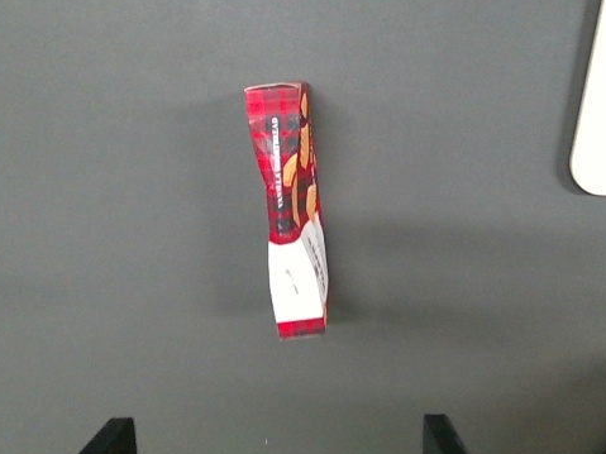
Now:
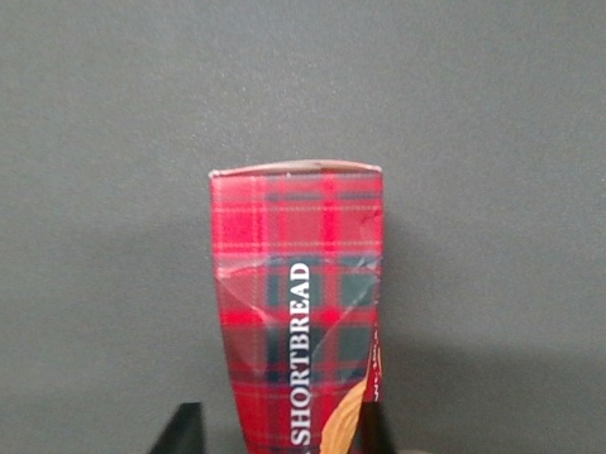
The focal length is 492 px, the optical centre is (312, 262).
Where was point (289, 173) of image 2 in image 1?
[269, 88]
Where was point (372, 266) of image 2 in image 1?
[297, 117]
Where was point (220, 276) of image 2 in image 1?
[250, 123]
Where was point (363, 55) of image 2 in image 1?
[301, 10]
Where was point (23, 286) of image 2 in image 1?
[147, 134]
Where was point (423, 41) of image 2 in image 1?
[330, 2]
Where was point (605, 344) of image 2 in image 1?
[416, 149]
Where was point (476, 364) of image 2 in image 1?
[358, 161]
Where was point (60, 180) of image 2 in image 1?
[158, 80]
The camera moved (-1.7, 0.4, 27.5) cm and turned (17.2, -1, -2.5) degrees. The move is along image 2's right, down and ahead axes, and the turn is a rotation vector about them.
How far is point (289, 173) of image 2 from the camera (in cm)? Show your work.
Same point in image 1: (269, 88)
Lens distortion: small
Corrected for the turn = (269, 88) rotated by (-17.2, 1, 2.5) degrees = (284, 241)
Shift in y = 241 - 173 = 68 px
Pixels from centre = 241 - 262 = -21 px
Depth = (focal length * move down - pixels from centre * move ahead) / shift = (492 * 0.4 - (-21) * 27.5) / 68 = (196.8 - (-577.5)) / 68 = 774.3 / 68 = 11.4 cm
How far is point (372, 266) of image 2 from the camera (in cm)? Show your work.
Same point in image 1: (297, 117)
Lens distortion: small
Corrected for the turn = (297, 117) rotated by (-17.2, 1, 2.5) degrees = (309, 268)
Shift in x = 309 - 372 = -63 px
Pixels from centre = 309 - 312 = -3 px
Depth = (focal length * move right - pixels from centre * move ahead) / shift = (492 * (-1.7) - (-3) * 27.5) / (-63) = (-836.4 - (-82.5)) / (-63) = -753.9 / (-63) = 12.0 cm
